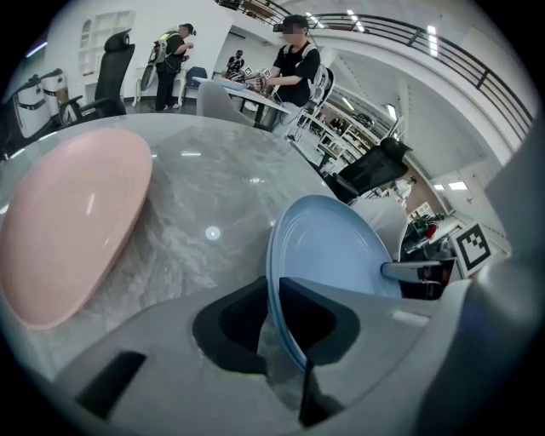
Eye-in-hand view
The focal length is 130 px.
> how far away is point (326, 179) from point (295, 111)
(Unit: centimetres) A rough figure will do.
72 cm
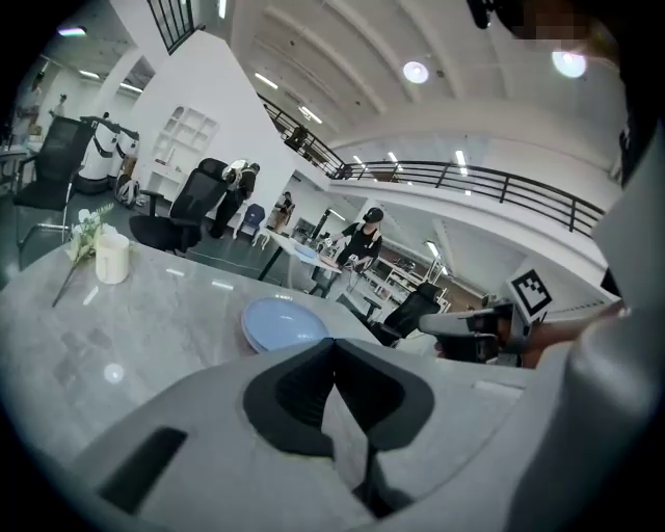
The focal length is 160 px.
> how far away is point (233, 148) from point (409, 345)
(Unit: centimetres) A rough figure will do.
418 cm
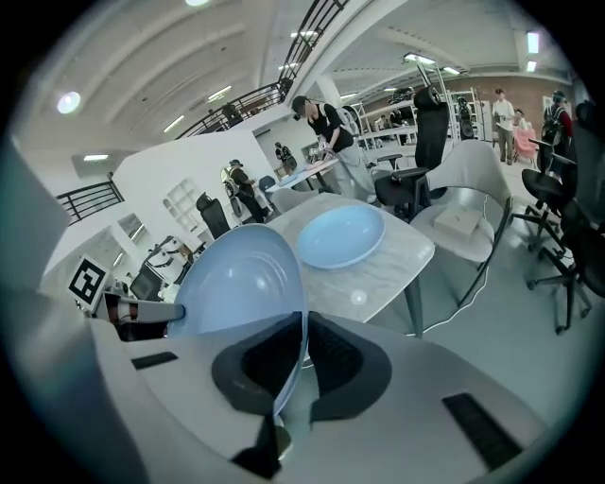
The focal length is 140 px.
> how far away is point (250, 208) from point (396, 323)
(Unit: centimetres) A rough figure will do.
311 cm
